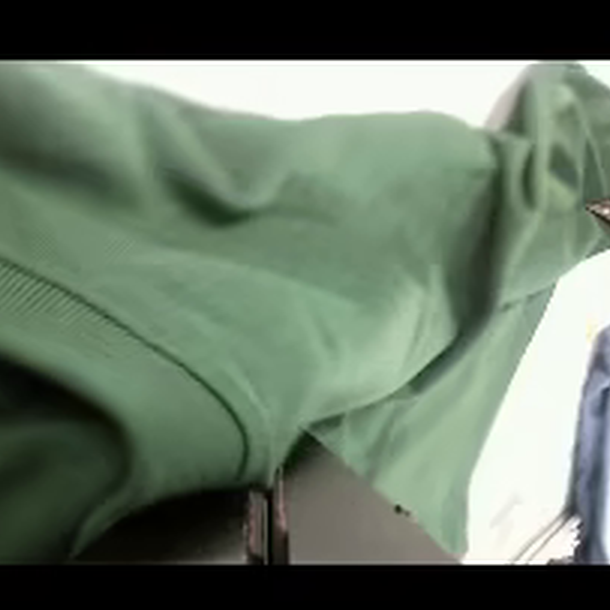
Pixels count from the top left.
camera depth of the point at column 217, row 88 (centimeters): 24.5
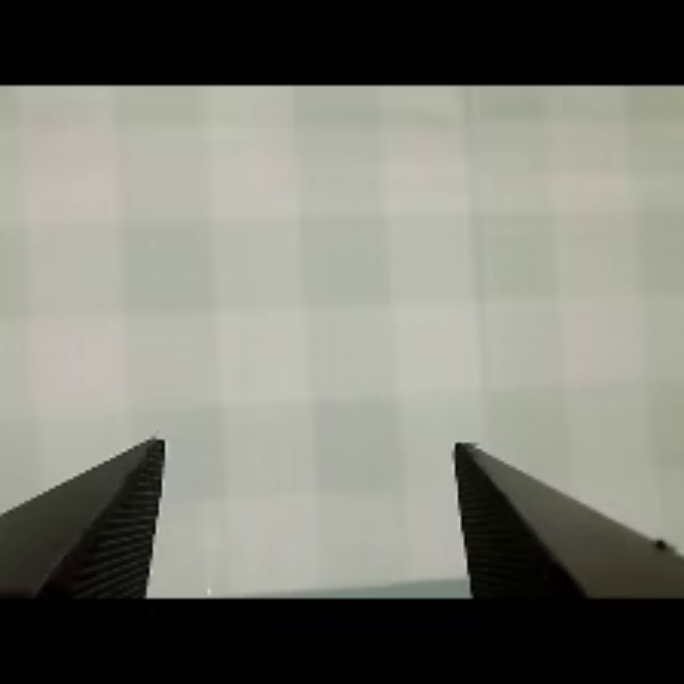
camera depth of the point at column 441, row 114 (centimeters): 32.2
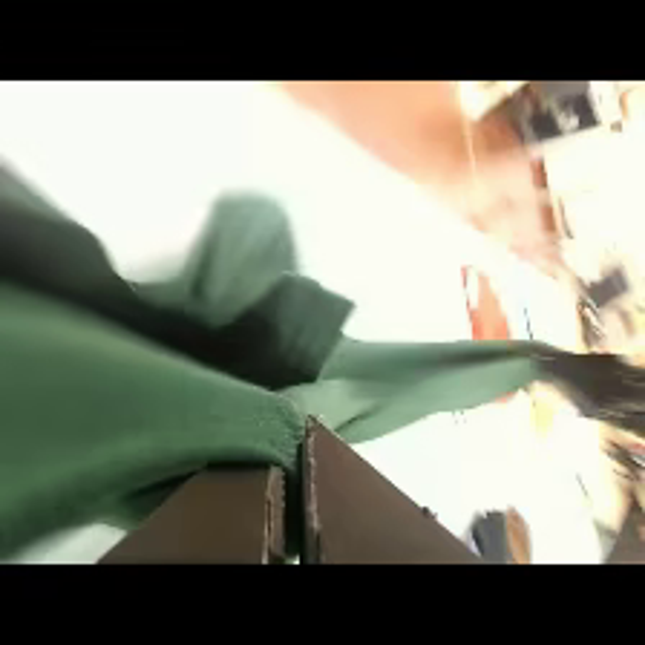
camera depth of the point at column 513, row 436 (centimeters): 135.4
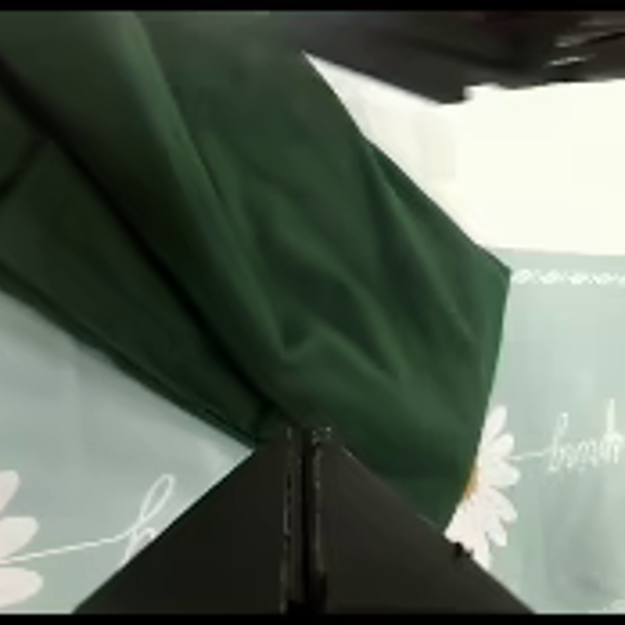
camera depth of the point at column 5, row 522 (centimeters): 31.5
